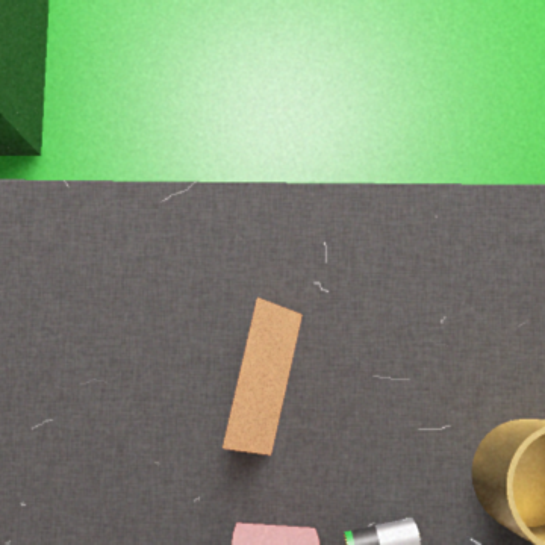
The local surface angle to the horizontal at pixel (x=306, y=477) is 0°.
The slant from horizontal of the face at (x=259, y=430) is 54°.
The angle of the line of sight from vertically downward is 9°.
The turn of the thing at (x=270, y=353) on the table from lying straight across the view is 77°.
